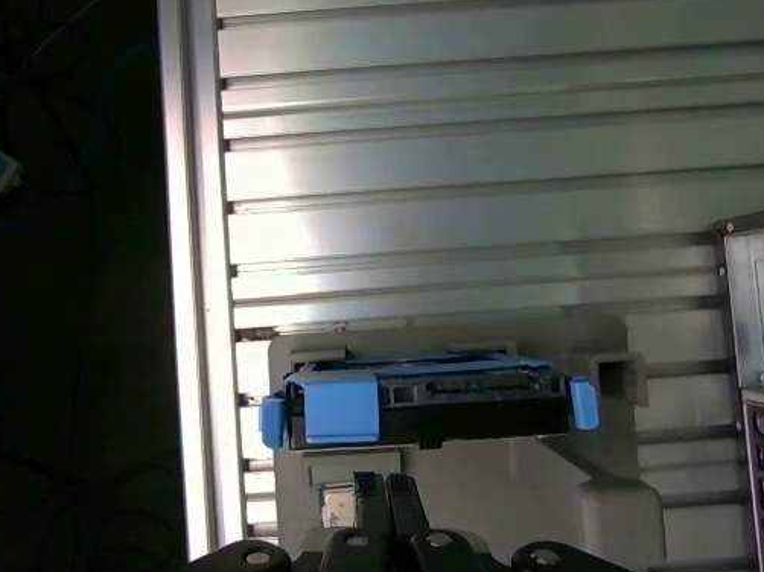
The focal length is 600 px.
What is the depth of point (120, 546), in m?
1.188
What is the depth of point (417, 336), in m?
0.368
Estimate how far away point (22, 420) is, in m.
1.195
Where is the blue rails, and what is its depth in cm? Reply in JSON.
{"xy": [343, 411], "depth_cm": 21.1}
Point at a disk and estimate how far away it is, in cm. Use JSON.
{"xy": [429, 414], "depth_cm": 21.5}
